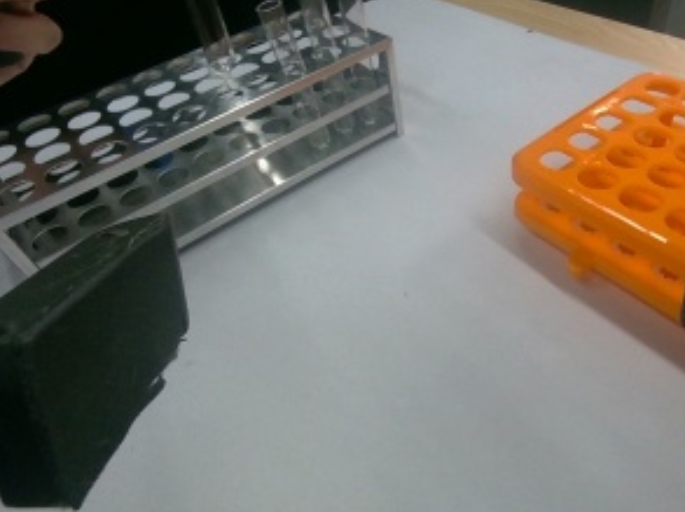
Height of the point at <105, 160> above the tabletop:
7.1cm
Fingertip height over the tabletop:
12.2cm
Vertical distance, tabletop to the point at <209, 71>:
7.3cm
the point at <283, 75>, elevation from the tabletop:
7.1cm
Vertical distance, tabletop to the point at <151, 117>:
7.2cm
